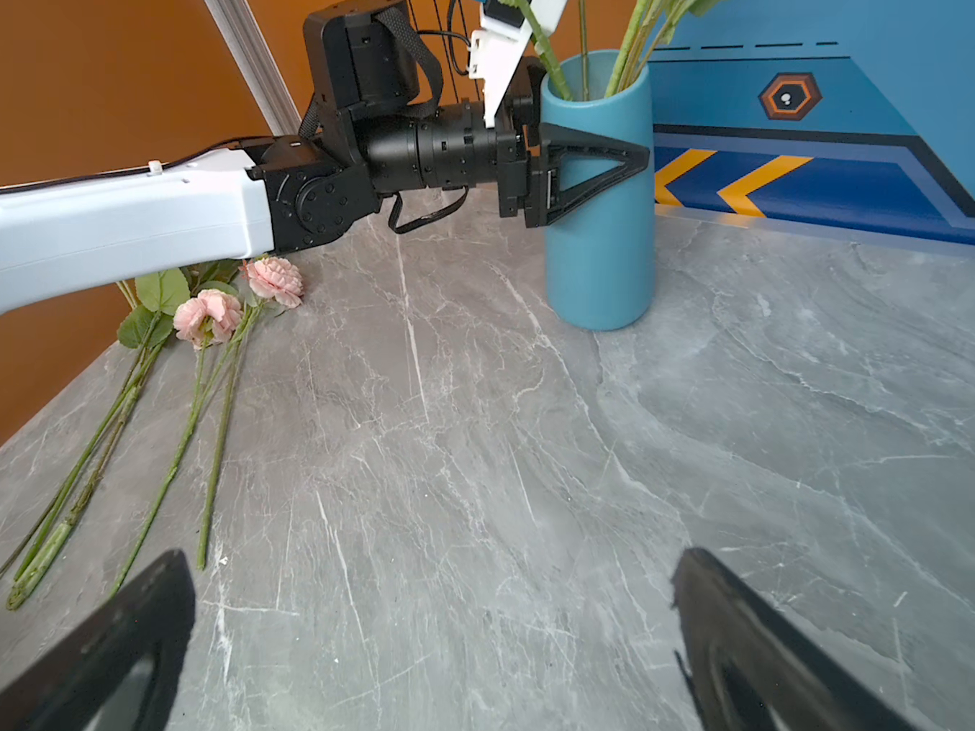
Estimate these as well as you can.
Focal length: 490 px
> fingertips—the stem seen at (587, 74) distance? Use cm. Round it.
36 cm from the fingertips.
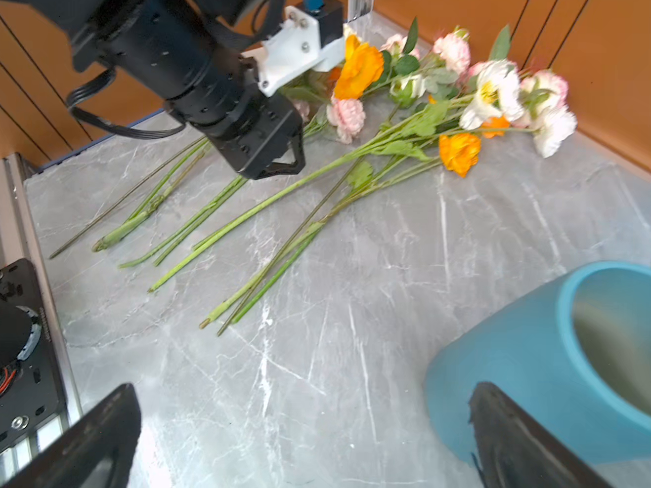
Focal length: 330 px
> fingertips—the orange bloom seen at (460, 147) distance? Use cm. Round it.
43 cm from the fingertips.
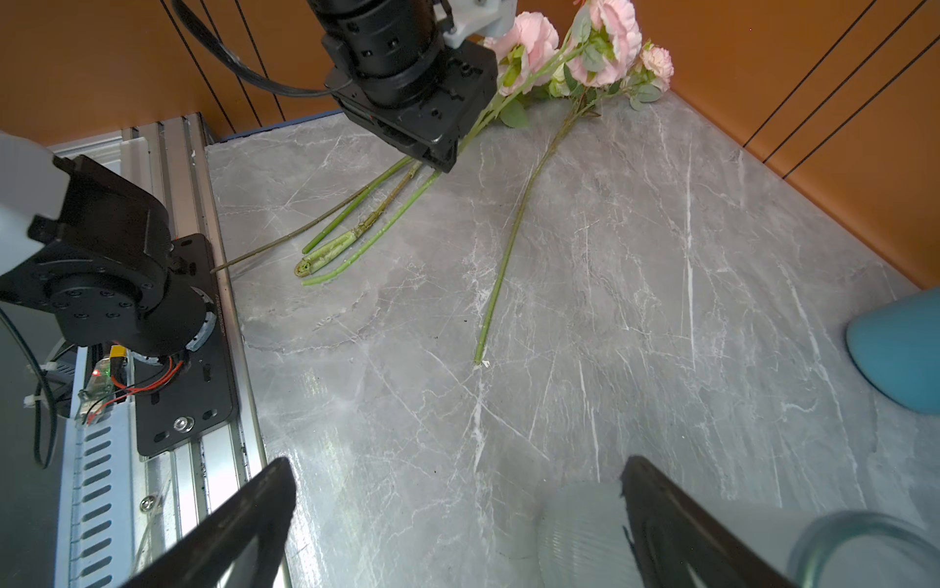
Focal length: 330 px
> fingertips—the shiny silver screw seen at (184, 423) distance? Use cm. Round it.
28 cm from the fingertips.
